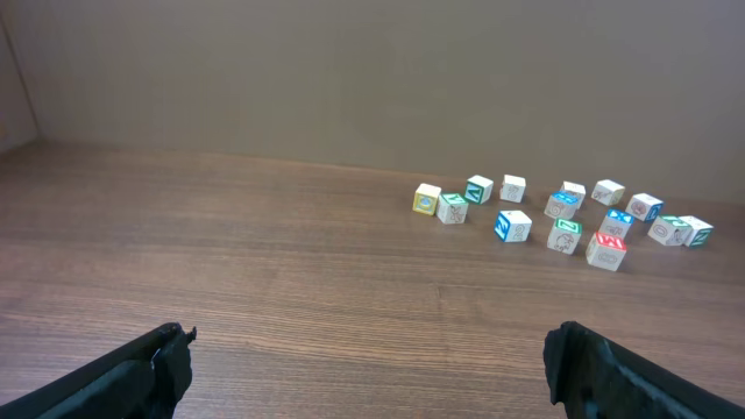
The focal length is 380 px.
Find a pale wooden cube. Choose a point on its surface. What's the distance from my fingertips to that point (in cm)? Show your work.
Where the fingertips would meet: pixel (369, 344), depth ≈ 9.5 cm
Pale wooden cube: pixel (607, 246), depth ≈ 42.9 cm
Ahead = object depth - fingertip depth = 42.9 - 9.5 = 33.4 cm
Right of the fingertips ≈ 26.8 cm
Down from the fingertips ≈ 0.7 cm
Total distance = √(ahead² + right² + down²) = √(33.4² + 26.8² + 0.7²) = 42.8 cm
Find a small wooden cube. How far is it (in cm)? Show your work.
Location: (513, 222)
Edge pixels: (495, 226), (530, 226)
Size in the image = 530 - 495 = 35 px
Physical size ≈ 4.1 cm
Distance = focal length · physical size / size in the image = 380 · 4.1 / 35 = 44.5 cm
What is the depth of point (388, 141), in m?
0.609
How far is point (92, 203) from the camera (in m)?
0.457
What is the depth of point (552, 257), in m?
0.450
